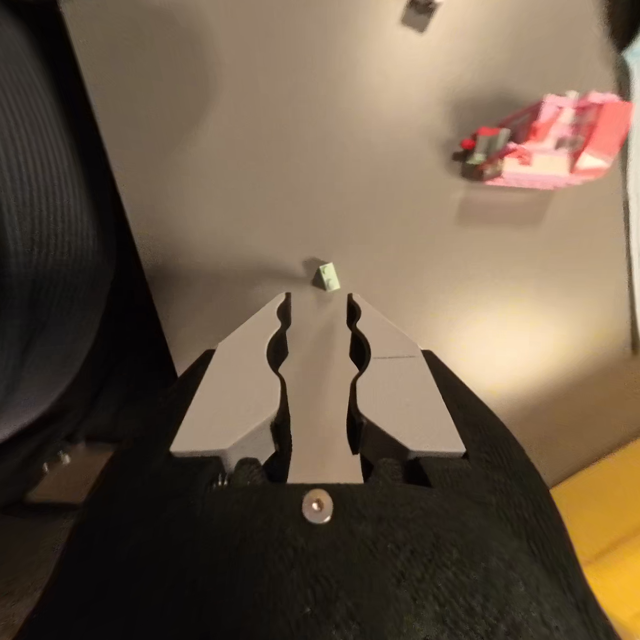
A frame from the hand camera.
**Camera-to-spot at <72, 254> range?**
176 millimetres

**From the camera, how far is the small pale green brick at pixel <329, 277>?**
165 millimetres

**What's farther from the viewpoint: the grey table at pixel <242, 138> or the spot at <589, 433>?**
the spot at <589, 433>

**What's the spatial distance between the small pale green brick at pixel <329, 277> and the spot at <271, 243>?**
41 millimetres

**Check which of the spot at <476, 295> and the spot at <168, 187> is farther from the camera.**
the spot at <476, 295>

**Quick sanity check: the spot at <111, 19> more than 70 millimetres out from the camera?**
yes

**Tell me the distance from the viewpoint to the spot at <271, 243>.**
164 millimetres

